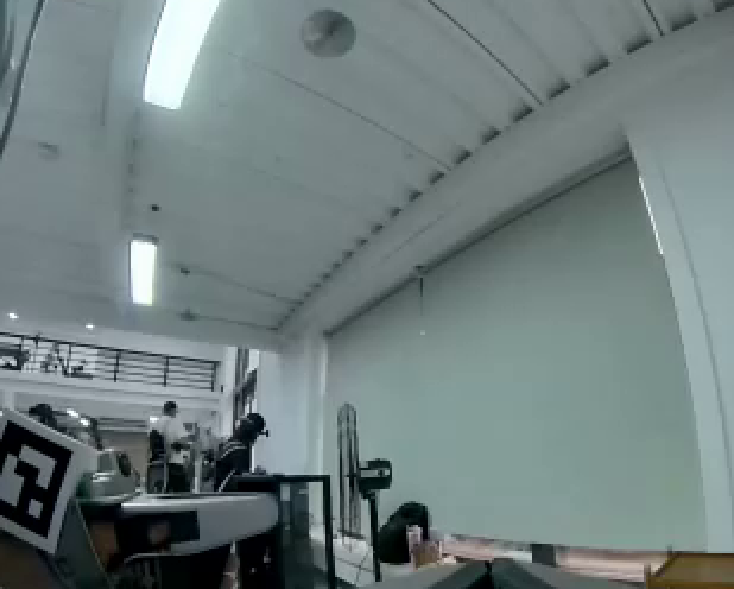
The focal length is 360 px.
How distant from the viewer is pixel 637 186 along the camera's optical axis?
4.600ft

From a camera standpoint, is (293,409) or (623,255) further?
(293,409)

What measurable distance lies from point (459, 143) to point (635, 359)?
158.9cm

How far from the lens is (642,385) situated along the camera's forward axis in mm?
1112

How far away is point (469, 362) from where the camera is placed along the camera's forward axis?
6.643ft

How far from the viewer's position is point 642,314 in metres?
1.209

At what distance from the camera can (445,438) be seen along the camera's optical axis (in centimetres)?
202.1

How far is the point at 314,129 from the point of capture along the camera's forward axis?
2.169 metres

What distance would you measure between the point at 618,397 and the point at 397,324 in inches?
70.81

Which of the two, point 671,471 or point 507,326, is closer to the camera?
point 671,471

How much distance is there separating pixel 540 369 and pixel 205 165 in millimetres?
2361

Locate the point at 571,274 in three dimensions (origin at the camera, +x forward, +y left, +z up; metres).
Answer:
(1.587, -0.969, 0.140)

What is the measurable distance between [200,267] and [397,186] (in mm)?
1914

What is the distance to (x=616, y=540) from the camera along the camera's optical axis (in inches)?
38.17

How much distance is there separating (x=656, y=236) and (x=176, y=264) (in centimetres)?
352.0

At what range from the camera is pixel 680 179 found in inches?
43.06

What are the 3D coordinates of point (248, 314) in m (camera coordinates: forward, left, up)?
(4.108, 1.287, -0.188)

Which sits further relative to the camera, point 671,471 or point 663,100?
point 663,100

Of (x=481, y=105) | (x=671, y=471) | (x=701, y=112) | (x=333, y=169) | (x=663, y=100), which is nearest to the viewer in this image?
(x=671, y=471)

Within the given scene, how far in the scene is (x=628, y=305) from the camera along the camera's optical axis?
1278 mm

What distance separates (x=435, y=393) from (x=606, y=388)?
3.777 feet

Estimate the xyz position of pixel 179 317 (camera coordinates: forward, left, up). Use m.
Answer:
(3.761, 1.901, -0.159)

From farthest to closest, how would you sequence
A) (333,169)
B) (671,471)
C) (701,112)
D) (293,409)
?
(293,409) → (333,169) → (701,112) → (671,471)
